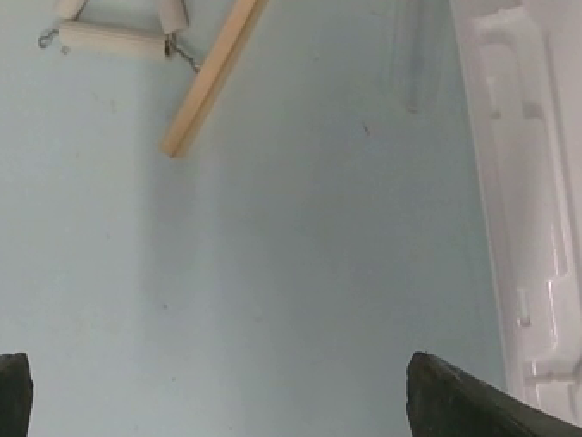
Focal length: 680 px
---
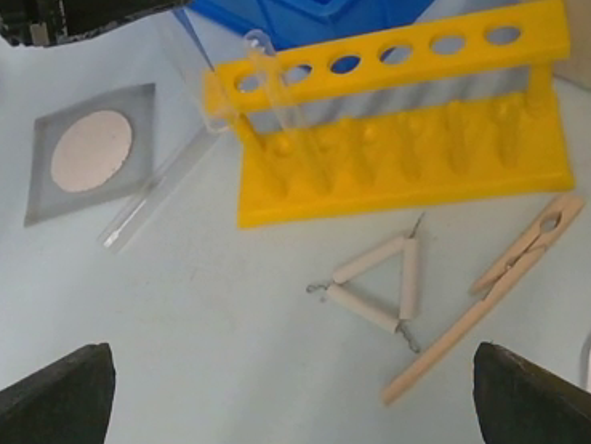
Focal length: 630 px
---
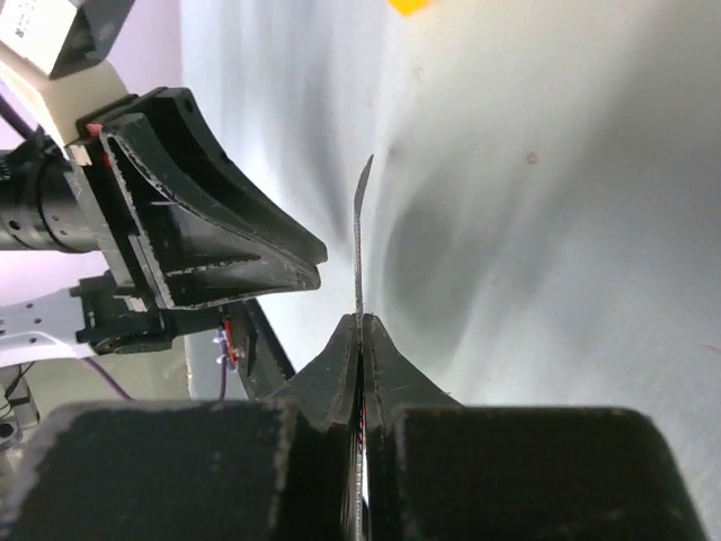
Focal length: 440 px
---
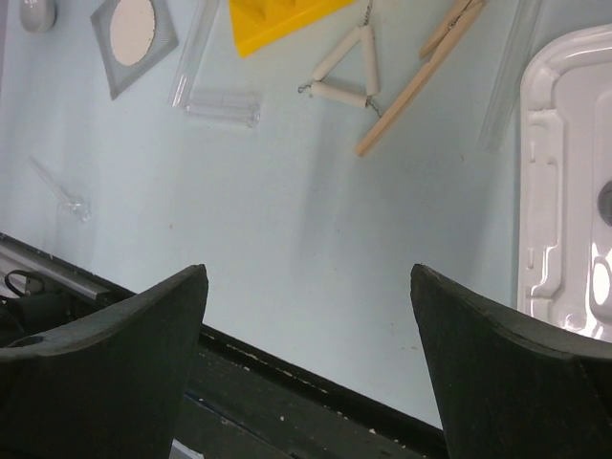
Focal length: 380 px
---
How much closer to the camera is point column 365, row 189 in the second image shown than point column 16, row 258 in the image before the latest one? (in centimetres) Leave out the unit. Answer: 23.2
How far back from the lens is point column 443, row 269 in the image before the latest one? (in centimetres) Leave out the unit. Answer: 19.0
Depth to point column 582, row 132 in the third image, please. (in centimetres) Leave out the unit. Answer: 12.7
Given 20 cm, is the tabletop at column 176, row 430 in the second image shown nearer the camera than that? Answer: no
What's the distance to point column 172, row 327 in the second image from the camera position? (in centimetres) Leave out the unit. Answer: 44.9
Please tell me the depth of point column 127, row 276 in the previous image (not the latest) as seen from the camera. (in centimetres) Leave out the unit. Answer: 22.5
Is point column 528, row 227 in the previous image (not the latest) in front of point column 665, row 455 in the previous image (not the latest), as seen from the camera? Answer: no
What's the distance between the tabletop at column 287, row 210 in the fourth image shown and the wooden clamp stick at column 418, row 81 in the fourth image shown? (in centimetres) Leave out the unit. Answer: 15.6
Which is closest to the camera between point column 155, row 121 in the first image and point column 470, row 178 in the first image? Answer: point column 470, row 178 in the first image
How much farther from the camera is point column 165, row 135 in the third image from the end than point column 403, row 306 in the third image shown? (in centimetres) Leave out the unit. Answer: 33.1
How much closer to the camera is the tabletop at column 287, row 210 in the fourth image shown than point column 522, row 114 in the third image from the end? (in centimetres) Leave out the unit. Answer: 8.1
